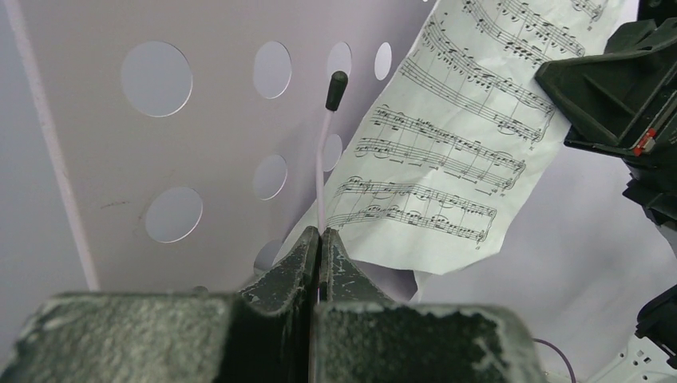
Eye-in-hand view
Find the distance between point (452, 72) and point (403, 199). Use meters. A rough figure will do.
0.09
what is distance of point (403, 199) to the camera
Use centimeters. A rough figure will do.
25
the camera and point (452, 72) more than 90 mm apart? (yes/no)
Yes
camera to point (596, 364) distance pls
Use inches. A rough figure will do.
30
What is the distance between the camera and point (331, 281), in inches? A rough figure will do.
3
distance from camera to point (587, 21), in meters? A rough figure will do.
0.23
